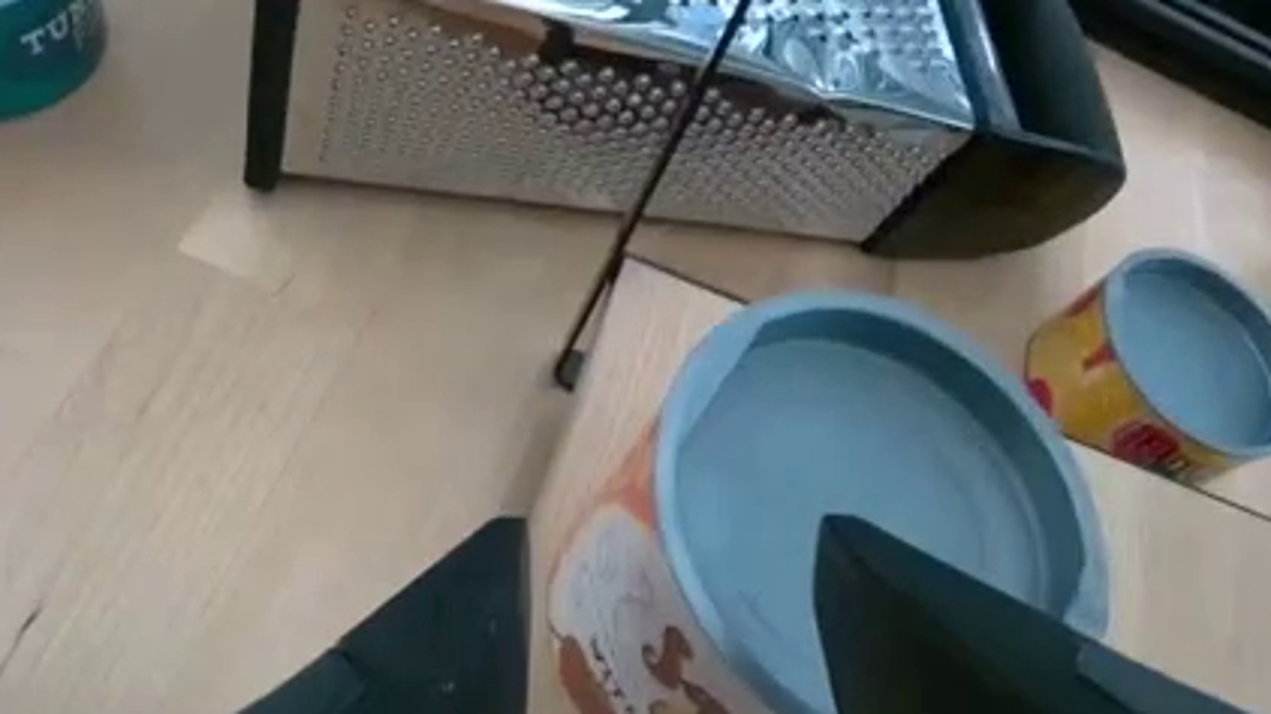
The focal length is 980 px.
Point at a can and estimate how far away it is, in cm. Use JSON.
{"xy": [1167, 369], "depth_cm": 25.9}
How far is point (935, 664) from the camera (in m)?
0.08
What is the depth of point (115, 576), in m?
0.19
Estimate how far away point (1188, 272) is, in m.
0.28
